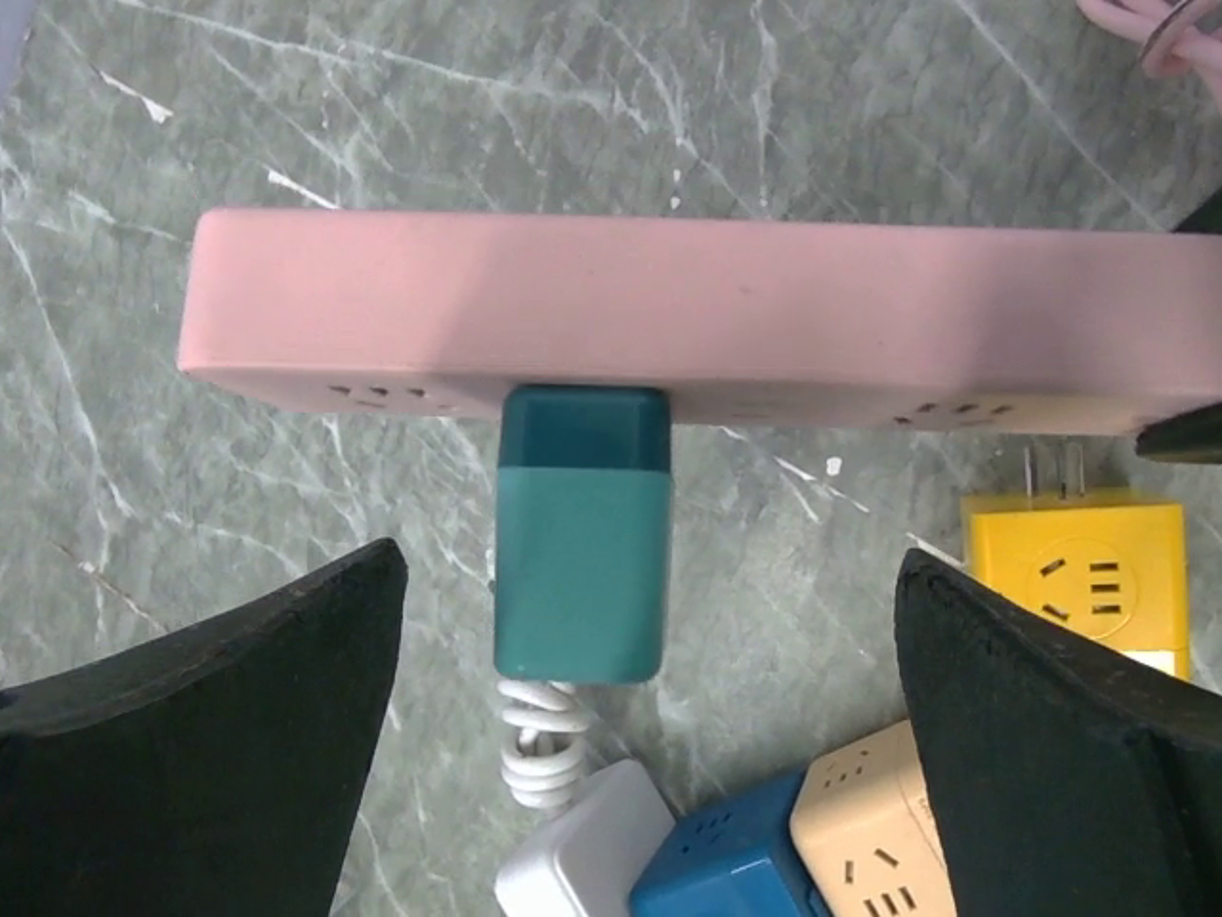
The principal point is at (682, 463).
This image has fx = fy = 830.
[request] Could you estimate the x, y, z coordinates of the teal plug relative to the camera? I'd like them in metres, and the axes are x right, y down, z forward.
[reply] (-0.013, 0.003, 0.116)
